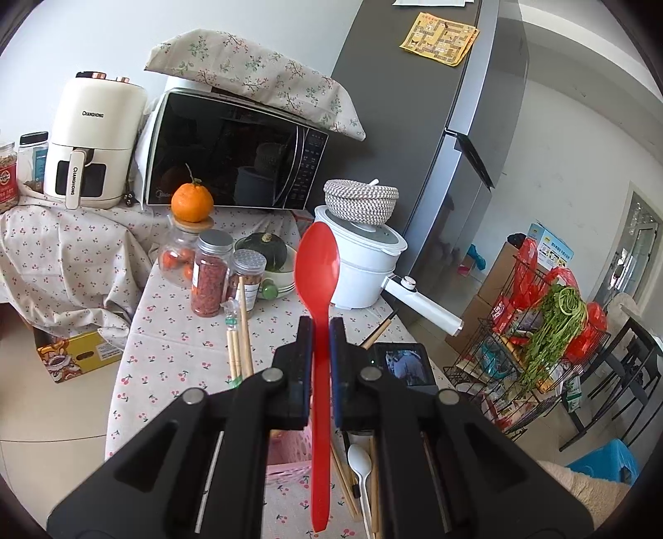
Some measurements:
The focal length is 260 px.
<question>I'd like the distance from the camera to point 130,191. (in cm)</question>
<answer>47.0</answer>
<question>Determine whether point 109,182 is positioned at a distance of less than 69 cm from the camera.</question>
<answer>yep</answer>
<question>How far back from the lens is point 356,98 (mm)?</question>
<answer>778</answer>
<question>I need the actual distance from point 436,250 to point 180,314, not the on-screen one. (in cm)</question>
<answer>77.5</answer>
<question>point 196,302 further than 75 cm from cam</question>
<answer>nope</answer>
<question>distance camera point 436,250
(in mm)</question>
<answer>805</answer>
